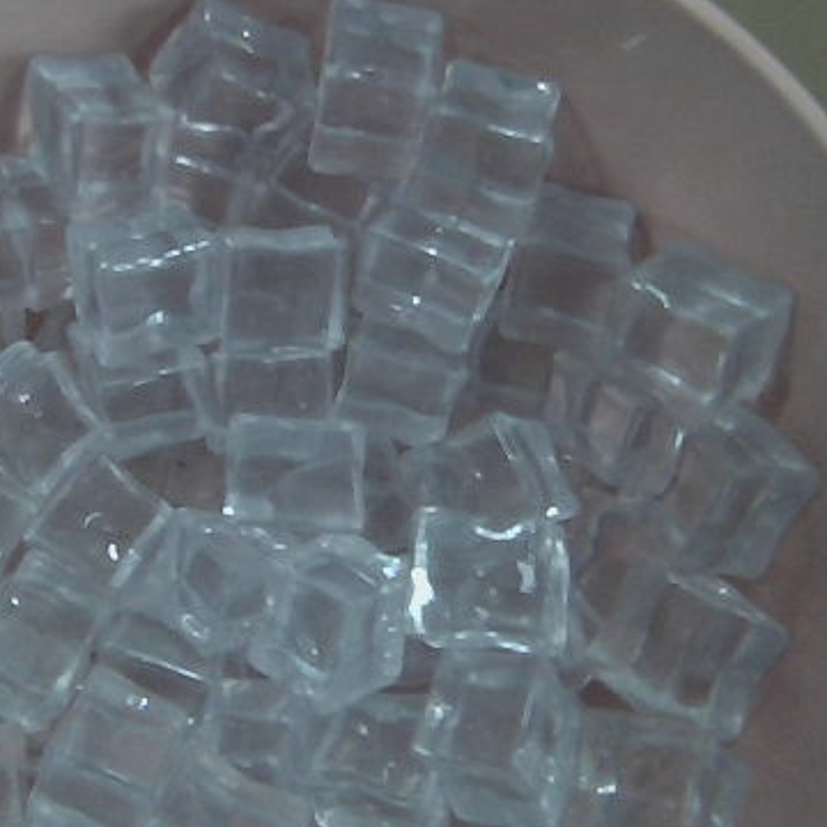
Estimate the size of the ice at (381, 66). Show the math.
Real size ~ 3.1 cm
Edge pixels: (366, 178), (391, 3)
Apparent size = sqrt((391 - 366)**2 + (178 - 3)**2) = 177 px
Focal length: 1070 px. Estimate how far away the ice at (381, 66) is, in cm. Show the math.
Distance from the camera = focal length * real size / apparent size = 1070 * 3.1 / 177 = 18.7 cm
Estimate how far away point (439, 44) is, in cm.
19.2
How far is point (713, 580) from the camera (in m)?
0.186
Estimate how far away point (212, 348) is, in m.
0.202
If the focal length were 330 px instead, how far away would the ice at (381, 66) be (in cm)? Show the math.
Distance from the camera = focal length * real size / apparent size = 330 * 3.1 / 177 = 5.8 cm
